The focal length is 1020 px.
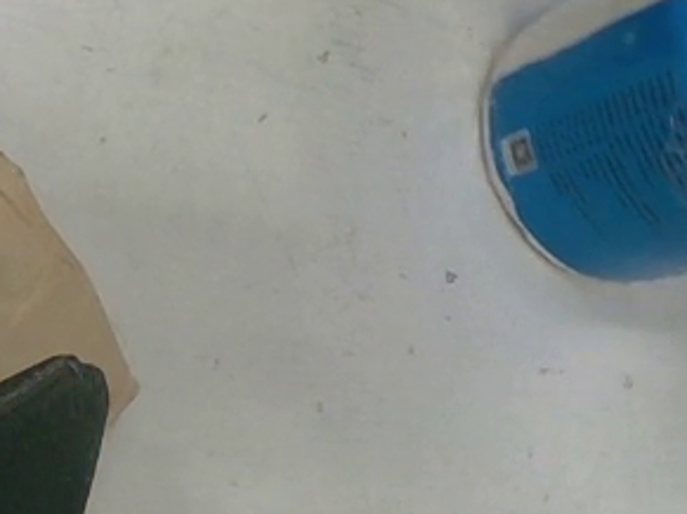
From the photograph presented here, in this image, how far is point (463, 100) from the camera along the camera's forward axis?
0.372m

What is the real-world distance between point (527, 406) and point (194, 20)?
17.5cm

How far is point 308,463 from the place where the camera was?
1.033ft

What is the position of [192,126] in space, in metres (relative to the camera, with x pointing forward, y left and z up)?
(0.312, 0.044, 0.039)

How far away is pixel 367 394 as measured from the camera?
0.330 meters

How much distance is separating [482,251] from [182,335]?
0.119 metres

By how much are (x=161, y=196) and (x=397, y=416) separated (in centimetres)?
10.4

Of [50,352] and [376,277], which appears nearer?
[50,352]

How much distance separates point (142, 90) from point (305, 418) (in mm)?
110

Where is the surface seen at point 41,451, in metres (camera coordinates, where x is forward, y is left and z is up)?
(0.131, 0.037, -0.024)

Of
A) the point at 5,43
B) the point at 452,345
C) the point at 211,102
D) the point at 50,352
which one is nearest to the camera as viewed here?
the point at 50,352

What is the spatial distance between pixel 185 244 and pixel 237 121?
4.3cm

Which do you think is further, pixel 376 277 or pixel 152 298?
pixel 376 277

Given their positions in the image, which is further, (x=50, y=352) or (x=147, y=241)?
(x=147, y=241)

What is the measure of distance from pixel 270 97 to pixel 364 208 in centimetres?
4.7

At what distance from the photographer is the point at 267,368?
0.313 m

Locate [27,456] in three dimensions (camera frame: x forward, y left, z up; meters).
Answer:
(0.126, 0.038, -0.024)

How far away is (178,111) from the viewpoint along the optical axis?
0.310m

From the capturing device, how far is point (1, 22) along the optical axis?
28.6cm

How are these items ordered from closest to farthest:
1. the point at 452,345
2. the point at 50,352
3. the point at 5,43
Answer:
the point at 50,352, the point at 5,43, the point at 452,345

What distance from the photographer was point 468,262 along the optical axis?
361 millimetres

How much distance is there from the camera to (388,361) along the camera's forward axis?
33.6 cm

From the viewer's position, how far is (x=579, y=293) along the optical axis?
1.271 ft
